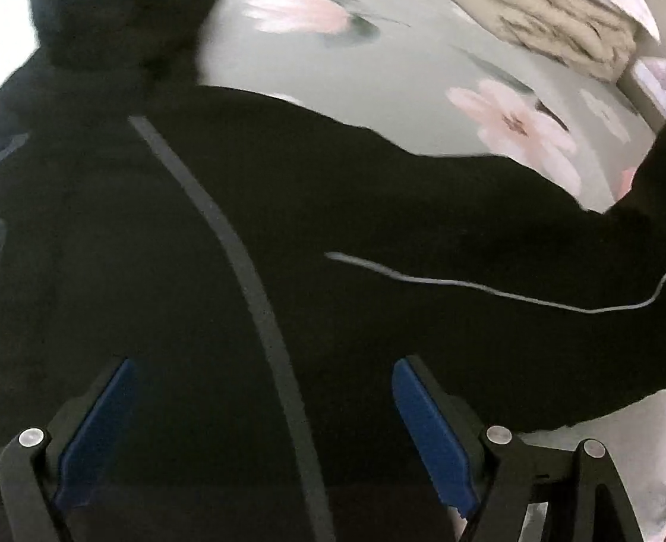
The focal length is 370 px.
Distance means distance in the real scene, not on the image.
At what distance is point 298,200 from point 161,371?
0.138 meters

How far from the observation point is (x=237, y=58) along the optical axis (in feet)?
1.146

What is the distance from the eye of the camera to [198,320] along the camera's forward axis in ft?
0.643

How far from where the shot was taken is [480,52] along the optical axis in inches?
19.45

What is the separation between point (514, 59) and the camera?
0.522 m

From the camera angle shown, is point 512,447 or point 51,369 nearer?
point 512,447

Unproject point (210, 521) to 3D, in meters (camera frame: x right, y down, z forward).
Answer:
(-0.058, 0.132, 0.152)

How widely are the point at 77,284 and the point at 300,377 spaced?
0.148m

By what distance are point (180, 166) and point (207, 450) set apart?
0.619 ft

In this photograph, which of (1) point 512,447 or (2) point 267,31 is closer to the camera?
(1) point 512,447

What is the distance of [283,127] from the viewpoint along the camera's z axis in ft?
0.885

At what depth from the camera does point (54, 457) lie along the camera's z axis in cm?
5.5

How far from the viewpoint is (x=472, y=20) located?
57.5 centimetres

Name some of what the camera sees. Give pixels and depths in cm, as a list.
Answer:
- floral bedsheet [395,79]: 38.6 cm
- black jacket [217,269]: 21.1 cm

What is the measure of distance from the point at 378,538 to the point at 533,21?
0.821 m

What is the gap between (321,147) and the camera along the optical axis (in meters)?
0.267

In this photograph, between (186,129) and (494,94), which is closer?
(186,129)

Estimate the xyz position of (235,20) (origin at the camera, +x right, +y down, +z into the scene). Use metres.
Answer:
(-0.116, -0.335, 0.395)
